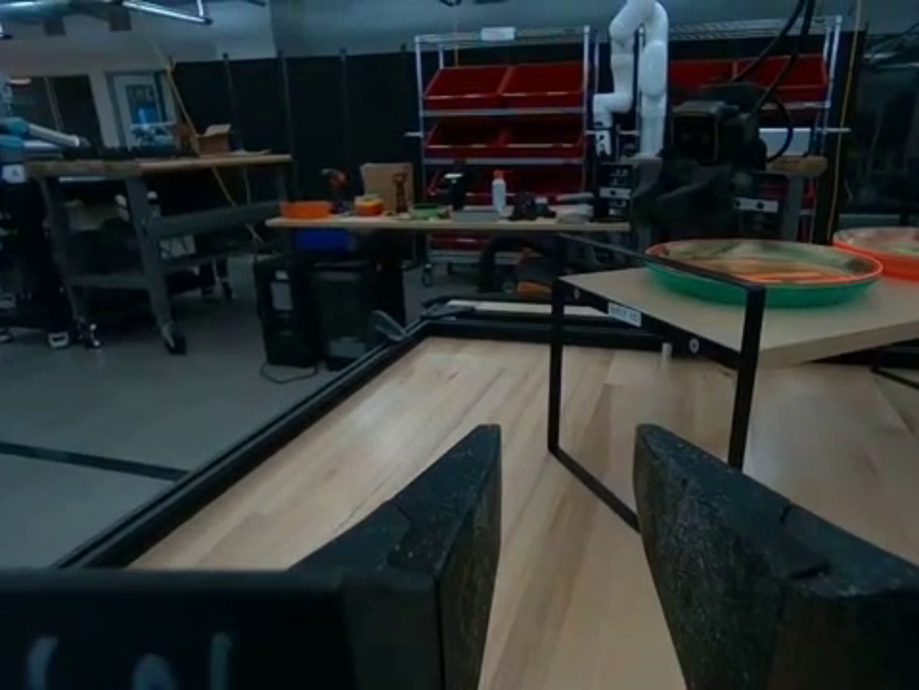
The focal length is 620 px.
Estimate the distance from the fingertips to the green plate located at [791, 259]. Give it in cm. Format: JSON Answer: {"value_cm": 43.4}
